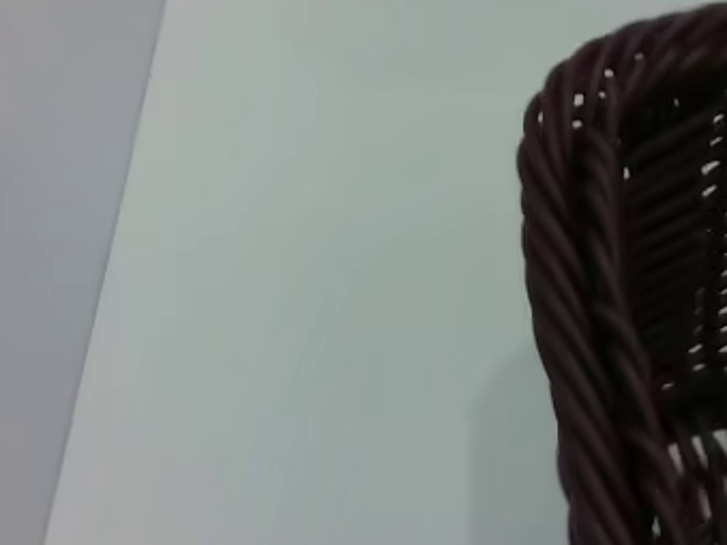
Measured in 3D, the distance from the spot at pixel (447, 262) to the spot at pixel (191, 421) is 0.111 meters.
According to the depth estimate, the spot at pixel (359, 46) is 0.554 meters from the camera.
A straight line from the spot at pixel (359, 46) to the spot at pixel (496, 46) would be 0.060 meters long.
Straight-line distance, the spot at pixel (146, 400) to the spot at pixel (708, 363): 0.207 meters.
